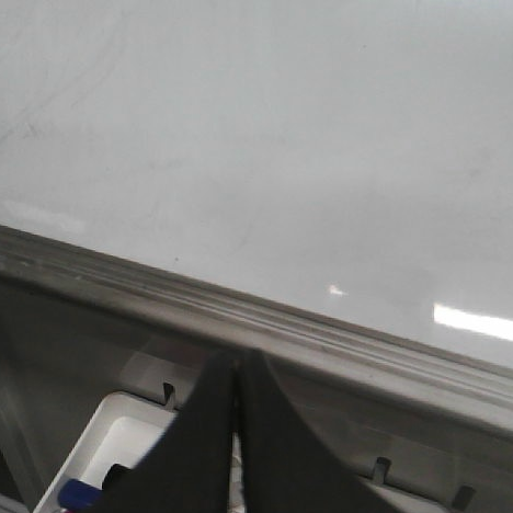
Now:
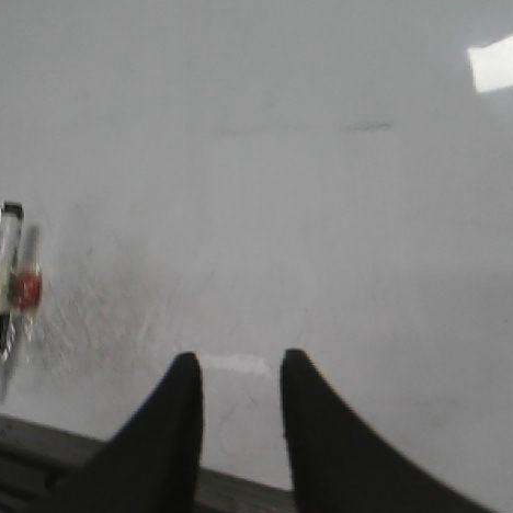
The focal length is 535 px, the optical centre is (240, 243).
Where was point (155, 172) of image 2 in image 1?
out of view
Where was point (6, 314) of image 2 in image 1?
out of view
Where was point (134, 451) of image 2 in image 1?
on the gripper
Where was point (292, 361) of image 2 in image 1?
on the gripper
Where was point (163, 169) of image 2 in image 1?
out of view
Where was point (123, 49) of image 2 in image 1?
out of view
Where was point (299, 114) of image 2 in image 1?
out of view
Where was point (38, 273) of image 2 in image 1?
out of view
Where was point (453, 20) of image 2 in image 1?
out of view
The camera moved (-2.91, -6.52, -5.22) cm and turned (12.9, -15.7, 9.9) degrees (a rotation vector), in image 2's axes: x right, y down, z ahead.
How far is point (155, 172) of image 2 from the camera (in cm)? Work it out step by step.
In image 1: out of view, so can't triangulate
Estimated depth ≈ 36.1 cm
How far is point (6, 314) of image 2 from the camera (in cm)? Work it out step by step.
In image 1: out of view, so can't triangulate
Estimated depth ≈ 39.6 cm
